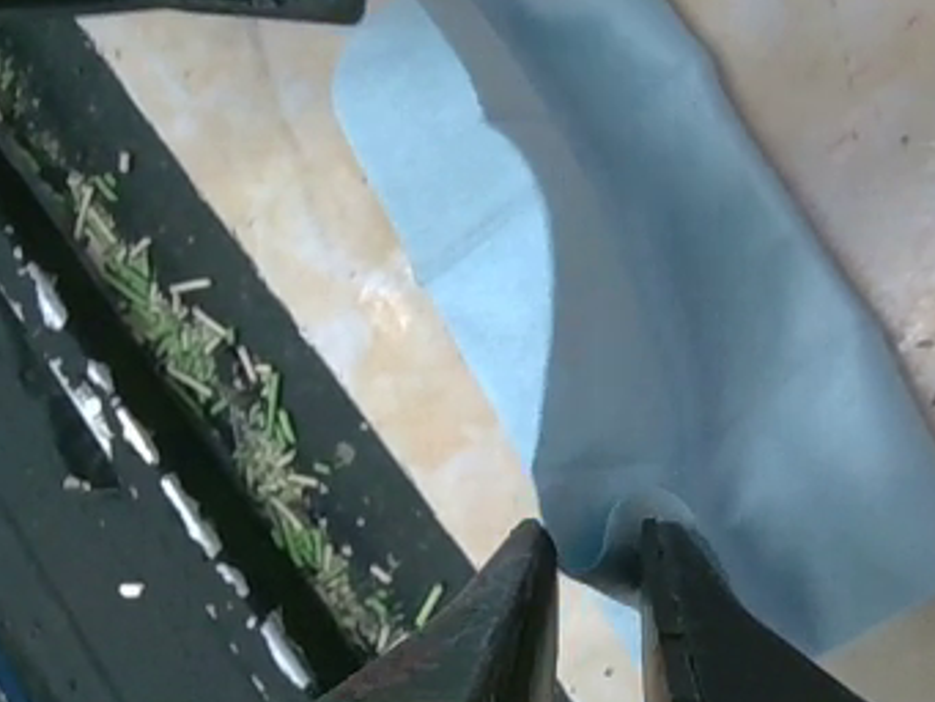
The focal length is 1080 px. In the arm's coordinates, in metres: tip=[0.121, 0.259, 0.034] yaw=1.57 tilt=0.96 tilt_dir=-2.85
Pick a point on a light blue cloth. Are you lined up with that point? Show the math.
Light blue cloth: pixel (670, 346)
Spot straight below the gripper: (603, 541)
Error right in the picture ≈ 0.004 m
Error up in the picture ≈ 0.029 m
Picture right, in the arm's axes = (cos(yaw), sin(yaw)) = (cos(1.57), sin(1.57)) = (0.001, 1.000)
Picture up, in the arm's axes = (-sin(yaw), cos(yaw)) = (-1.000, 0.001)
Move = error right · picture right + error up · picture up = 0.004 · (0.001, 1.000) + 0.029 · (-1.000, 0.001) = (-0.029, 0.004) m
Goal = tip + move = (0.121, 0.259) + (-0.029, 0.004) = (0.092, 0.263) m
Distance to move = √((-0.029)² + 0.004²) = 0.029 m
Lined up (within 0.02 m)? 0.029 ≥ 0.02, so no
